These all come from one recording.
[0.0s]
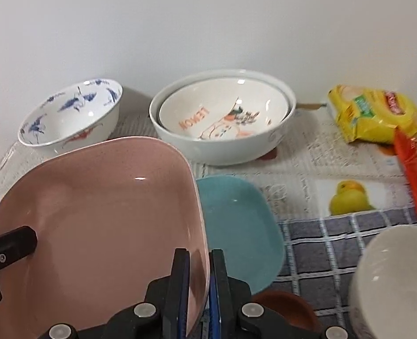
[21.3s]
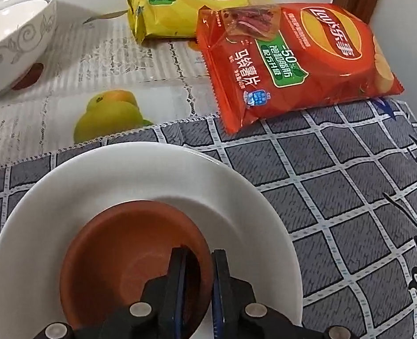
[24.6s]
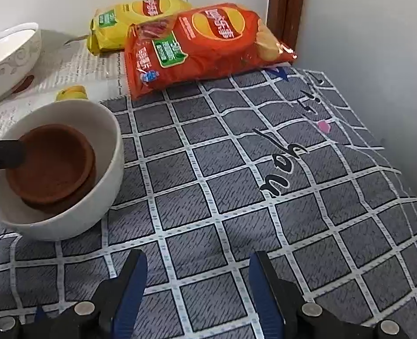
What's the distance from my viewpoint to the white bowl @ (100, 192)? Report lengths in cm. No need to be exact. 16 cm
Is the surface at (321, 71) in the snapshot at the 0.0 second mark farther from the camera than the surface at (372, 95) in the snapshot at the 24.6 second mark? yes
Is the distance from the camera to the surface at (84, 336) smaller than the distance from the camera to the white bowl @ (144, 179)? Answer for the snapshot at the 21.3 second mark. yes
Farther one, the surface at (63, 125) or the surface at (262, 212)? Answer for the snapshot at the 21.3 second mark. the surface at (63, 125)
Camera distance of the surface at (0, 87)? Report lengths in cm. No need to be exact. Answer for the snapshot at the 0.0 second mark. 44 cm
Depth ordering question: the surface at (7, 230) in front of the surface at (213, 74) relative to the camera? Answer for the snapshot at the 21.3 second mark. yes
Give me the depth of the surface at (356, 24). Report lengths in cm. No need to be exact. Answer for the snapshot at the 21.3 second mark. 21 cm
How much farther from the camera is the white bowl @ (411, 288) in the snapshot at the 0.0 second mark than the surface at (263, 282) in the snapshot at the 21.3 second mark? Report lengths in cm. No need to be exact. 9 cm
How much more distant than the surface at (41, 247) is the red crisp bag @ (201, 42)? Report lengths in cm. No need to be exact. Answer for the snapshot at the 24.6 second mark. 10 cm
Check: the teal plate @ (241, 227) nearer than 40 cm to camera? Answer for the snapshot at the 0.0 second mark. yes
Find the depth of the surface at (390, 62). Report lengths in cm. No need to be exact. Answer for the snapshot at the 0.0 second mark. 40 cm
